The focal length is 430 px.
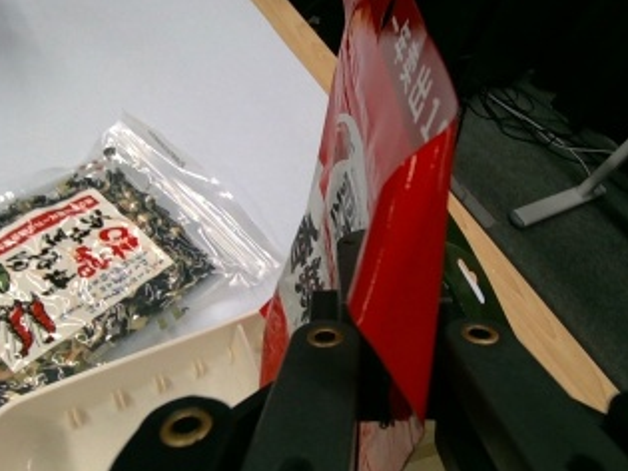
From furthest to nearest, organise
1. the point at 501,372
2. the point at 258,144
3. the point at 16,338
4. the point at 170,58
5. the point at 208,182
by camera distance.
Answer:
the point at 170,58
the point at 258,144
the point at 208,182
the point at 16,338
the point at 501,372

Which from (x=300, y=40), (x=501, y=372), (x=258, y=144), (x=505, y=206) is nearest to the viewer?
(x=501, y=372)

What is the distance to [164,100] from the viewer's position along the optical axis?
1.519 ft

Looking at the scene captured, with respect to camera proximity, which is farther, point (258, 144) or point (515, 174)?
point (515, 174)

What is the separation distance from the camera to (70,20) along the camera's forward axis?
504 millimetres

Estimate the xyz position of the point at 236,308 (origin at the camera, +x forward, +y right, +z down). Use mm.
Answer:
(344, -60, 57)

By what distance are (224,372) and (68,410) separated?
0.309ft

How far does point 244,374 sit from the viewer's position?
31.1 centimetres

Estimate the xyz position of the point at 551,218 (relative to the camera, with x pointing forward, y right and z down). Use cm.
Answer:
(152.5, 86.6, -6.2)

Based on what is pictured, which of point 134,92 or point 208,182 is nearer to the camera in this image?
point 208,182

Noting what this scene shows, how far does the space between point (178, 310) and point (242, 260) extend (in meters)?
0.06

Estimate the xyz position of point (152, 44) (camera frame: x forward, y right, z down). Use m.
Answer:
(0.512, -0.186, -0.220)

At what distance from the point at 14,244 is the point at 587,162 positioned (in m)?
2.02

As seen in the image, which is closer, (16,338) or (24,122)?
(16,338)

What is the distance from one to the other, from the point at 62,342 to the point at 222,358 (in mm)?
103

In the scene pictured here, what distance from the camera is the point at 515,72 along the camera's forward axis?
192.2cm

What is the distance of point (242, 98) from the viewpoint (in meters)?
0.49

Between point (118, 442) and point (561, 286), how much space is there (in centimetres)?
141.9

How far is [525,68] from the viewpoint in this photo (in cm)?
195.2

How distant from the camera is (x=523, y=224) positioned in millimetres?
1449

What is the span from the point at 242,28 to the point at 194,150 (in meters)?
0.23

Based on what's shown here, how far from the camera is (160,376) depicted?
286 mm

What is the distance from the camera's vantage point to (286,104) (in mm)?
502
